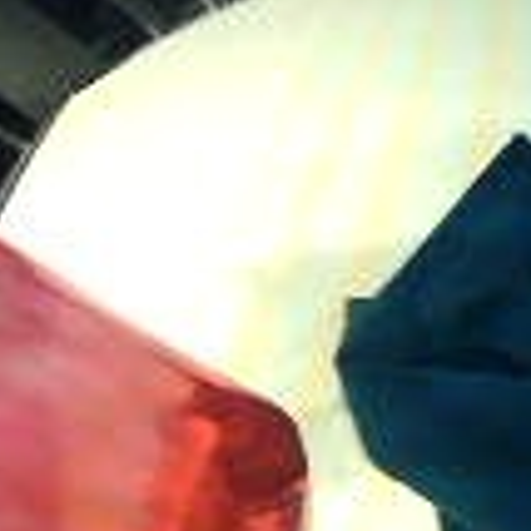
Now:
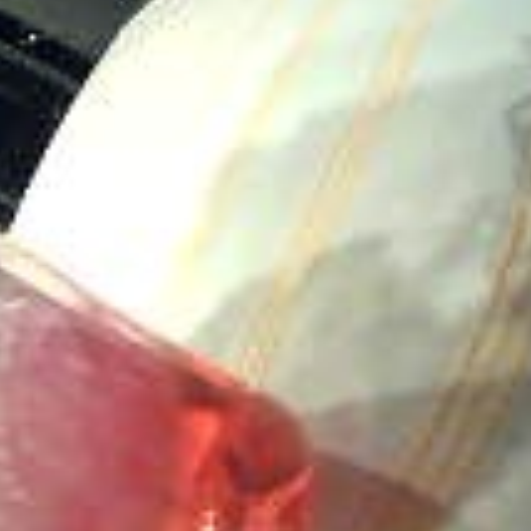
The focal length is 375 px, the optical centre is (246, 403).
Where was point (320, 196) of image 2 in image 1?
[248, 361]
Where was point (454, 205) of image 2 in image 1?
[297, 375]
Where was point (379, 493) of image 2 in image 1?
[275, 478]
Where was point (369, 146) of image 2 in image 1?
[268, 339]
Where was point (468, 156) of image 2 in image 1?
[305, 353]
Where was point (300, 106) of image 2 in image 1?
[237, 301]
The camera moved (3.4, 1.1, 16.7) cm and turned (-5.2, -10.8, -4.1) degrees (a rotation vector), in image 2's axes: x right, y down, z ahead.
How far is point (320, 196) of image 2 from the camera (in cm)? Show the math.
Same point in image 1: (248, 361)
Lens distortion: too large to triangulate
Depth by eye ≈ 11.0 cm
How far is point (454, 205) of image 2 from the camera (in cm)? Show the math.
Same point in image 1: (297, 375)
Lens distortion: too large to triangulate
Depth by eye ≈ 7.9 cm
